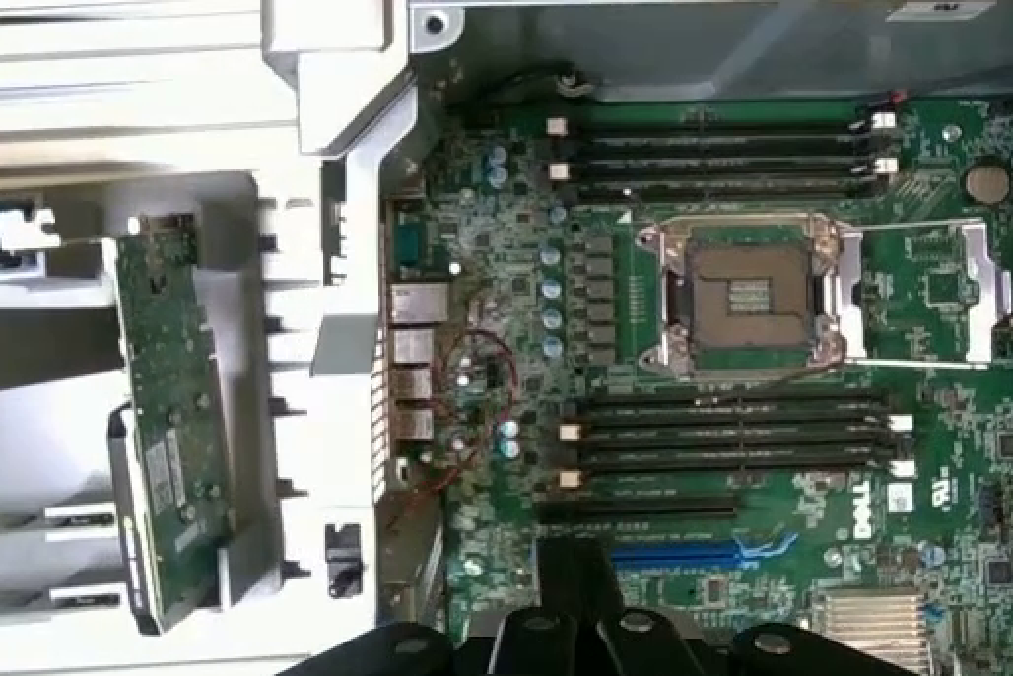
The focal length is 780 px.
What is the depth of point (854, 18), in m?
0.26
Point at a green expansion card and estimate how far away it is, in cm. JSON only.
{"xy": [168, 452], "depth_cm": 30.7}
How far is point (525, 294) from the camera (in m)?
0.36
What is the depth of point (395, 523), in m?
0.31
